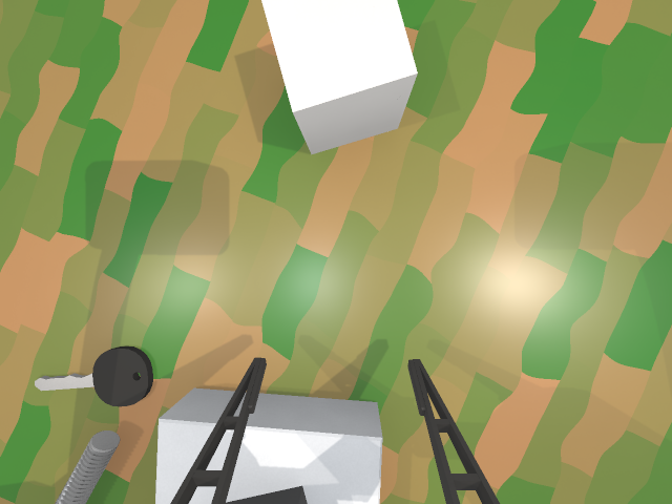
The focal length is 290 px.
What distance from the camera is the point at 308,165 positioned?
13.5cm

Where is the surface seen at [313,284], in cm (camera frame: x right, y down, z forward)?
(-1.1, 1.5, 13.5)

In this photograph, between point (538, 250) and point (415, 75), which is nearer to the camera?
point (415, 75)

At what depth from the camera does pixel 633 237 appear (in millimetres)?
126

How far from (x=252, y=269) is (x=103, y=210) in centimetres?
8.0

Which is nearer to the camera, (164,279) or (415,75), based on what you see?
(415,75)

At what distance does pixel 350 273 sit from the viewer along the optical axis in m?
0.134

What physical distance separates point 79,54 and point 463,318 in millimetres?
225

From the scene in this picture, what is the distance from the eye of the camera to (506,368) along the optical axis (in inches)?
5.12

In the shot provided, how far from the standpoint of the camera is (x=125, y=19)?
0.460ft

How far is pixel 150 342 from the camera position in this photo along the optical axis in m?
0.141

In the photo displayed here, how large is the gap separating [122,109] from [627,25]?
23.4 cm

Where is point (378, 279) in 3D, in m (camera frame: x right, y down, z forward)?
(0.020, 0.013, 0.133)

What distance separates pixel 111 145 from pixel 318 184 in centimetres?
10.4

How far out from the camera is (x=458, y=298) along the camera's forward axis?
0.430 ft

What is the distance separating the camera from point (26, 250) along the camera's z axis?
0.473 ft
